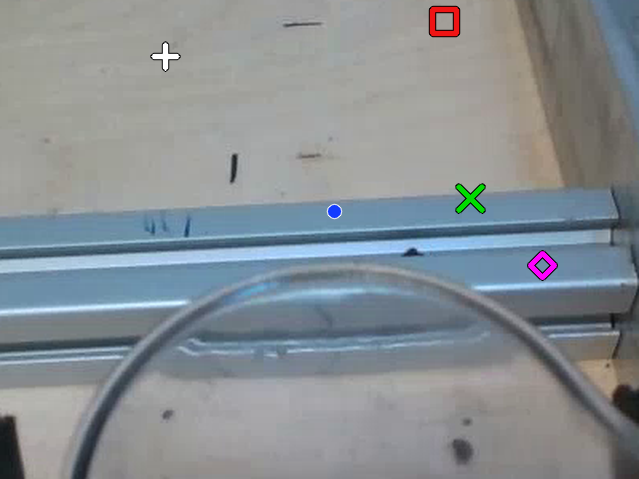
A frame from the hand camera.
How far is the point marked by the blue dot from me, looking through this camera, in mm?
225
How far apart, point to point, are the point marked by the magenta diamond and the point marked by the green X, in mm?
24
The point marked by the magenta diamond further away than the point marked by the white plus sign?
No.
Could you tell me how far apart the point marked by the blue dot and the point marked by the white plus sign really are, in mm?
112
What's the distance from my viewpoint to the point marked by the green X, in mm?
226
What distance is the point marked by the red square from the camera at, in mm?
318
